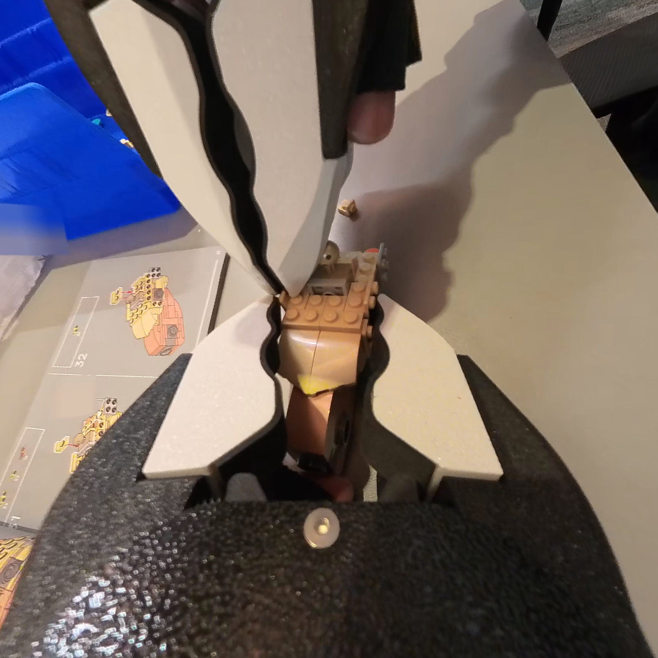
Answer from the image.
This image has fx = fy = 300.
Input: Estimate the camera's range to the surface at (x=528, y=407).
Output: About 0.132 meters
Input: What depth would a depth sensor at the camera report for the surface at (x=401, y=239)?
Output: About 0.179 meters
Input: i need the depth for the surface at (x=417, y=111)
Output: About 0.212 meters
Input: The surface at (x=343, y=196) and the surface at (x=359, y=635): which is further from the camera?
Output: The surface at (x=343, y=196)
Input: What's the distance to the surface at (x=490, y=253) from the camera position?
Output: About 0.161 meters
Input: Looking at this photo, what's the depth of the surface at (x=106, y=156)?
Output: About 0.185 meters
Input: Using depth, how far is the surface at (x=417, y=111) from the surface at (x=359, y=635)?
Output: About 0.269 meters
